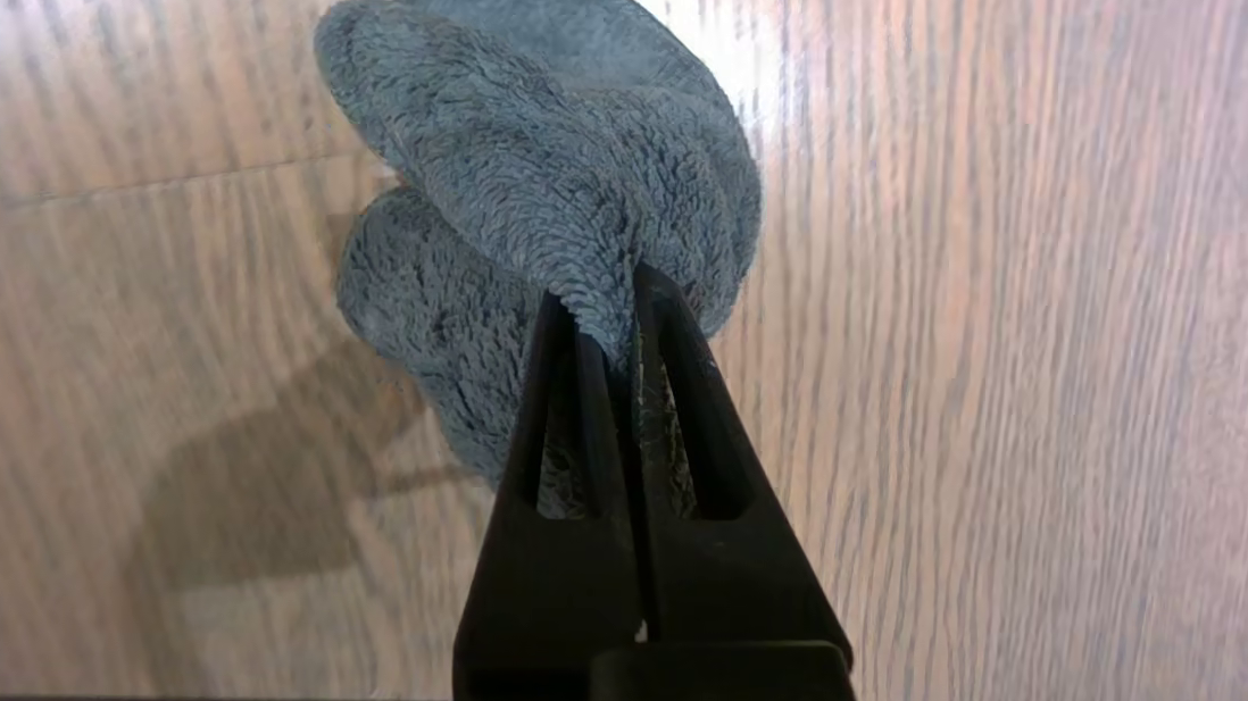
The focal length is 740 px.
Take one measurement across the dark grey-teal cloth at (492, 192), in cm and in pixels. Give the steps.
Physical span ≈ 11.9 cm
Edges: (339, 306), (685, 50)
Apparent span = √((685 - 339)² + (306 - 50)²) = 430 px
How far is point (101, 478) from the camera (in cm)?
23.9
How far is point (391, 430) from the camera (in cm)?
24.7
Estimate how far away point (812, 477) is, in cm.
27.2
